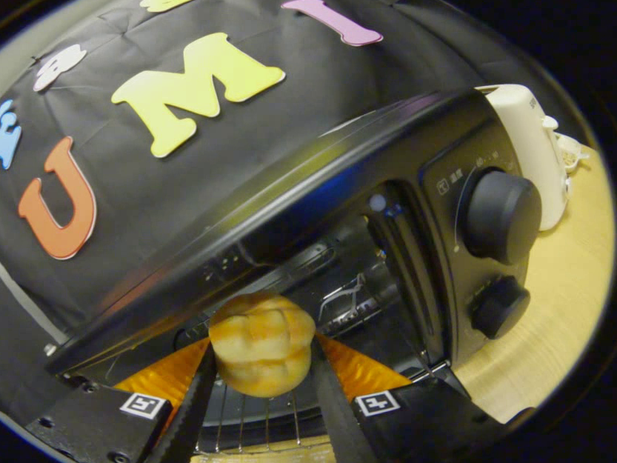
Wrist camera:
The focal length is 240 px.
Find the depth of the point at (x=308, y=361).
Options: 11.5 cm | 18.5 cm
11.5 cm
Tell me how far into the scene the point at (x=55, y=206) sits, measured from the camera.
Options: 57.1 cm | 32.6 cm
32.6 cm
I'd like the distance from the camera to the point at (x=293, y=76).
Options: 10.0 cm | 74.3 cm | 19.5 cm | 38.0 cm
38.0 cm
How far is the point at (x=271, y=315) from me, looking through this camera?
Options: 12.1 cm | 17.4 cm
12.1 cm
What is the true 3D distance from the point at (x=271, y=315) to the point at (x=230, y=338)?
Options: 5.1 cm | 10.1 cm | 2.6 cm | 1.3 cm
2.6 cm
